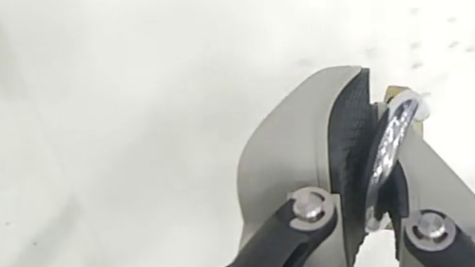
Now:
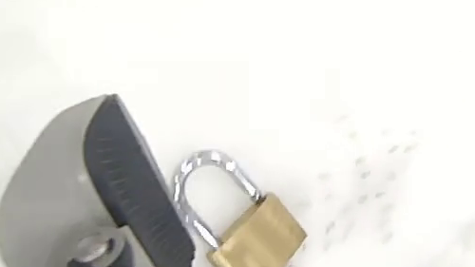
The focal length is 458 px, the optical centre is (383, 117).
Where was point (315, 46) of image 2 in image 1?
out of view
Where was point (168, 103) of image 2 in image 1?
out of view
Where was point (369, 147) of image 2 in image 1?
[429, 32]
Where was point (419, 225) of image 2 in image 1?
[453, 142]
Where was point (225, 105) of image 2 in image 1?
out of view
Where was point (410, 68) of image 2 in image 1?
out of view
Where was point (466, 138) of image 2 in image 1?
out of view
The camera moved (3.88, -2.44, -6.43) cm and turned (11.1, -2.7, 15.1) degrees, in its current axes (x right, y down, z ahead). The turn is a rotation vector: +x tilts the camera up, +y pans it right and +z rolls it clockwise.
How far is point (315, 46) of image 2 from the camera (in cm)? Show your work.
Match in image 1: out of view, so can't triangulate
Depth ≈ 28.8 cm
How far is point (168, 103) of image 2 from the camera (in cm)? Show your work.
Match in image 1: out of view, so can't triangulate
Depth ≈ 22.3 cm
